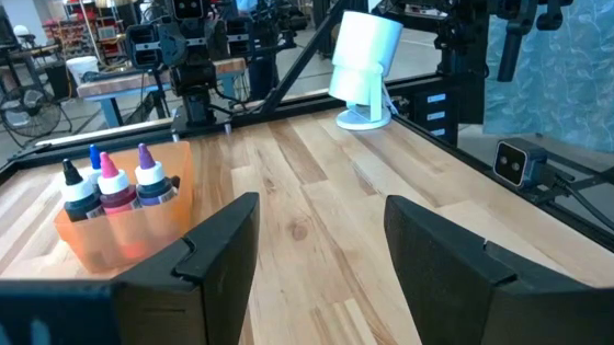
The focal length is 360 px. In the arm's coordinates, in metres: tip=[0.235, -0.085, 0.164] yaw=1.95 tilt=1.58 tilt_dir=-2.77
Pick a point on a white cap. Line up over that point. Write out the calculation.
White cap: at (148, 175)
Spot straight below the gripper: below the image
Gap right in the image ≈ -0.171 m
Gap up in the image ≈ 0.236 m
Image right, in the arm's axes = (cos(yaw), sin(yaw)) = (cos(1.95), sin(1.95)) = (-0.370, 0.929)
Image up, in the arm's axes = (-sin(yaw), cos(yaw)) = (-0.929, -0.370)
Move = gap right * image right + gap up * image up = -0.171 * (-0.370, 0.929) + 0.236 * (-0.929, -0.370) = (-0.156, -0.246) m
New position = tip + move = (0.235, -0.085) + (-0.156, -0.246) = (0.079, -0.331) m
Length of the move = sqrt((-0.156)^2 + (-0.246)^2) = 0.291 m
Lined up to begin with (within 0.02 m)? 0.291 >= 0.02, so no
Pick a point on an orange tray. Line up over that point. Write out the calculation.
Orange tray: at (112, 240)
Spot straight below the gripper: below the image
Gap right in the image ≈ -0.215 m
Gap up in the image ≈ 0.213 m
Image right, in the arm's axes = (cos(yaw), sin(yaw)) = (cos(1.95), sin(1.95)) = (-0.370, 0.929)
Image up, in the arm's axes = (-sin(yaw), cos(yaw)) = (-0.929, -0.370)
Move = gap right * image right + gap up * image up = -0.215 * (-0.370, 0.929) + 0.213 * (-0.929, -0.370) = (-0.118, -0.279) m
New position = tip + move = (0.235, -0.085) + (-0.118, -0.279) = (0.117, -0.364) m
Length of the move = sqrt((-0.118)^2 + (-0.279)^2) = 0.303 m
Lined up to begin with (within 0.02 m)? 0.303 >= 0.02, so no
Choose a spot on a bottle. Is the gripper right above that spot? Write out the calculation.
Bottle: at (82, 207)
Spot straight below the gripper: below the image
Gap right in the image ≈ -0.235 m
Gap up in the image ≈ 0.215 m
Image right, in the arm's axes = (cos(yaw), sin(yaw)) = (cos(1.95), sin(1.95)) = (-0.370, 0.929)
Image up, in the arm's axes = (-sin(yaw), cos(yaw)) = (-0.929, -0.370)
Move = gap right * image right + gap up * image up = -0.235 * (-0.370, 0.929) + 0.215 * (-0.929, -0.370) = (-0.113, -0.298) m
New position = tip + move = (0.235, -0.085) + (-0.113, -0.298) = (0.122, -0.383) m
Length of the move = sqrt((-0.113)^2 + (-0.298)^2) = 0.319 m
Lined up (within 0.02 m)? 0.319 >= 0.02, so no
